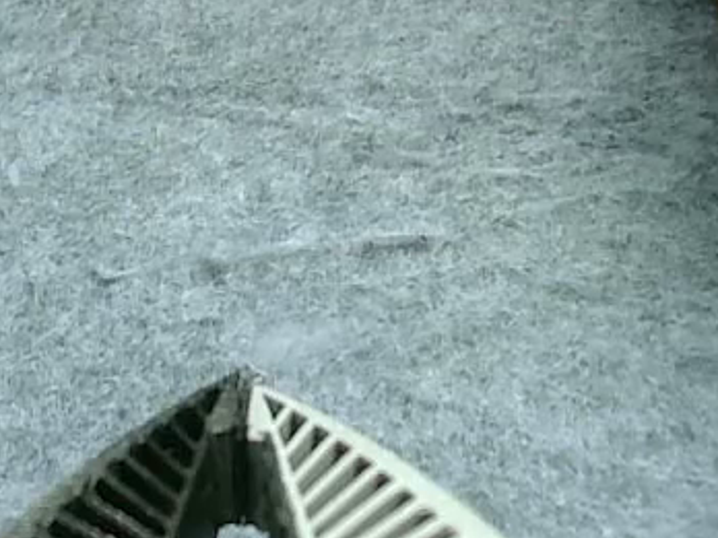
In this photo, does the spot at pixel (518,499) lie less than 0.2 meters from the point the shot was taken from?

yes

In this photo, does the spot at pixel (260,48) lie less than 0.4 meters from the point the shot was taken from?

yes

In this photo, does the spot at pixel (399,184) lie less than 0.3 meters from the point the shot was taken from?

yes

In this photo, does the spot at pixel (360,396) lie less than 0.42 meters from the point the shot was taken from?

yes

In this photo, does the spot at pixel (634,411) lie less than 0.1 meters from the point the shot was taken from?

no

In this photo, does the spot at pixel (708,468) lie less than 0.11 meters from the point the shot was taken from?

no

